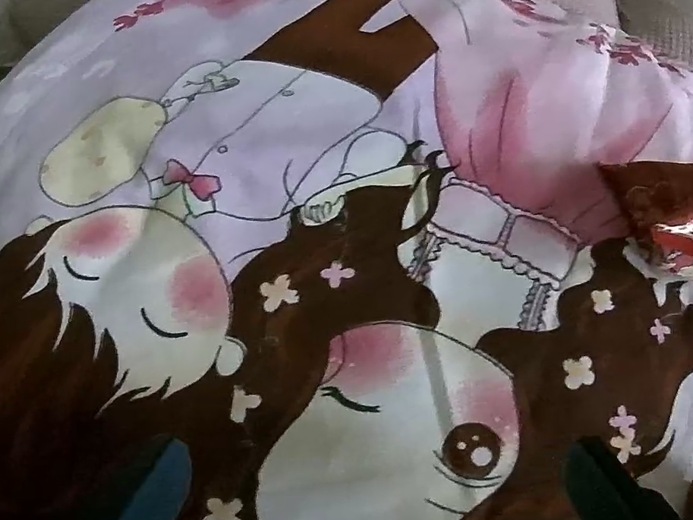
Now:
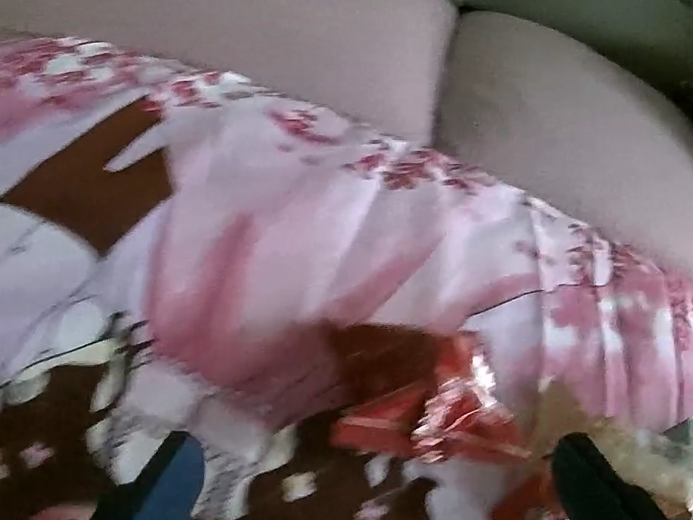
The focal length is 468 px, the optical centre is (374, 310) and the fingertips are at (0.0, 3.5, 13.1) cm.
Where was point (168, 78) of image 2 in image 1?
out of view
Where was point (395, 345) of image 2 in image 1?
[671, 178]
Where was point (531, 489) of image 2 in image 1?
out of view
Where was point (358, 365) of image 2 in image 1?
[636, 199]
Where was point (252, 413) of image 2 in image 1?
[556, 233]
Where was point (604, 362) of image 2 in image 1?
out of view
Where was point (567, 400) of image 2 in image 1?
out of view
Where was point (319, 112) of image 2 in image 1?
out of view
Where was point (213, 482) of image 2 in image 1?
[529, 294]
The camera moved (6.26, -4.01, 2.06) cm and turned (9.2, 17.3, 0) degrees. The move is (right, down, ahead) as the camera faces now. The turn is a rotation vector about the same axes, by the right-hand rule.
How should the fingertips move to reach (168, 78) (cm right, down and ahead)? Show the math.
Match in image 1: out of view, so can't triangulate
Estimated depth ≈ 26.3 cm
Right of the camera ≈ -13.7 cm
Down from the camera ≈ -15.5 cm
Offset = (right, down, depth) − fingertips = (-13.7, -15.5, 26.3) − (0.0, 3.5, 13.1) = (-13.7, -19.0, 13.2) cm
Would closing now pinch that exact spot? no
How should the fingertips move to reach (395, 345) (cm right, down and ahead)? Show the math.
Match in image 1: (671, 178)
Lens distortion: too large to triangulate
Estimated depth ≈ 17.5 cm
Right of the camera = (x − centre x) × depth ÷ focal length = (395 − 374) × 17.5 ÷ 468 = 0.8 cm
Down from the camera = (y − centre y) × depth ÷ focal length = (345 − 310) × 17.5 ÷ 468 = 1.3 cm
Offset = (right, down, depth) − fingertips = (0.8, 1.3, 17.5) − (0.0, 3.5, 13.1) = (0.8, -2.2, 4.4) cm
Would closing now pinch that exact spot? no
